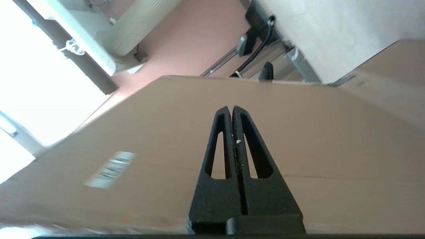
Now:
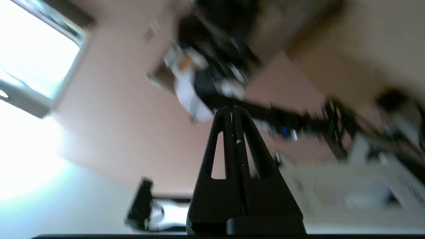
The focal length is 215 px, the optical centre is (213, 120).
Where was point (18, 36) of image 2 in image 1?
[47, 84]
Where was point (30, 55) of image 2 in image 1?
[50, 101]
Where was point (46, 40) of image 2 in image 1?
[69, 93]
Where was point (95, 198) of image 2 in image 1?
out of view
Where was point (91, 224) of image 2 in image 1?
out of view
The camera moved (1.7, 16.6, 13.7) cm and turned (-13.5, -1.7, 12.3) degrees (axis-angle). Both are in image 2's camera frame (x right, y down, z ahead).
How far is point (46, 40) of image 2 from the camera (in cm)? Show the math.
Match in image 1: (69, 93)
Lens distortion: small
Corrected for the turn = (69, 93) rotated by (13.5, 1.7, -12.3) degrees = (64, 73)
Shift in y = 73 − 40 = 33 px
Pixels from centre = 73 − 120 = -47 px
Depth = (focal length × move down − pixels from centre × move ahead) ÷ shift = (215 × 16.6 − (-47) × 13.7) ÷ 33 = (3569 − (-643.9)) ÷ 33 = 4212.9 ÷ 33 = 127.7 cm
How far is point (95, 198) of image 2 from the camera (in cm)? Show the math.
Match in image 1: out of view, so can't triangulate
Depth by eye ≈ 180.5 cm
